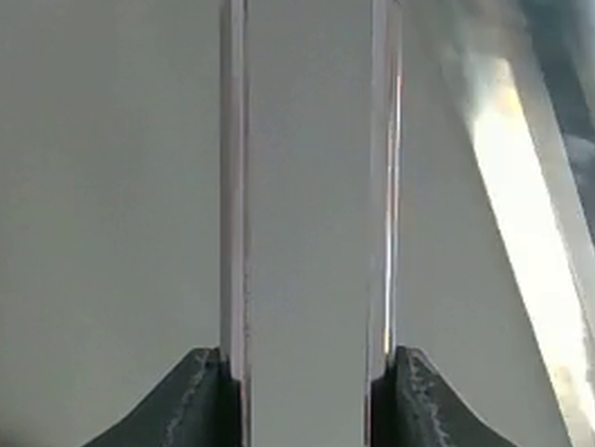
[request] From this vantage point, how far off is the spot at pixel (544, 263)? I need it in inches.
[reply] 11.4 inches, roughly.
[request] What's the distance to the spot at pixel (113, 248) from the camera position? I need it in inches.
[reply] 11.7 inches, roughly.
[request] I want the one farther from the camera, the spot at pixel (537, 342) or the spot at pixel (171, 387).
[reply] I'd go with the spot at pixel (537, 342).
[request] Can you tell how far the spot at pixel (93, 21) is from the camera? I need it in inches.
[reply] About 11.2 inches from the camera.
